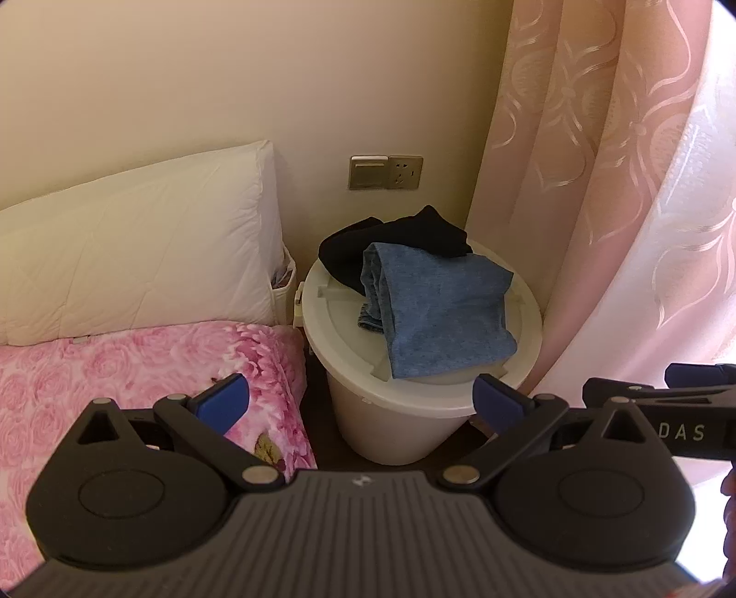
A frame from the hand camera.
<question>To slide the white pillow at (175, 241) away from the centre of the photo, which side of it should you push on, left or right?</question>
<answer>Right</answer>
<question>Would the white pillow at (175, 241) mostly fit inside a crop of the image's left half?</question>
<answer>Yes</answer>
